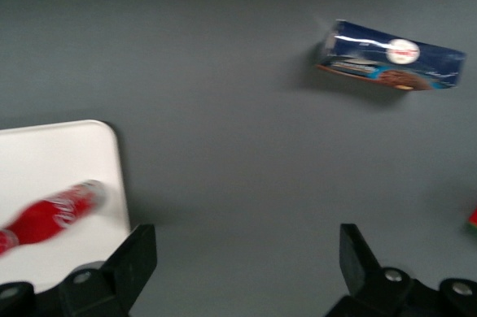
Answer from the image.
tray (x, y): x=74, y=155
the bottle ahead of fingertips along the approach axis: 20.6 cm
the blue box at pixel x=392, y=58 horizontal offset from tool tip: 15.6 cm to the right
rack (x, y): no rack in view
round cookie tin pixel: round cookie tin not found
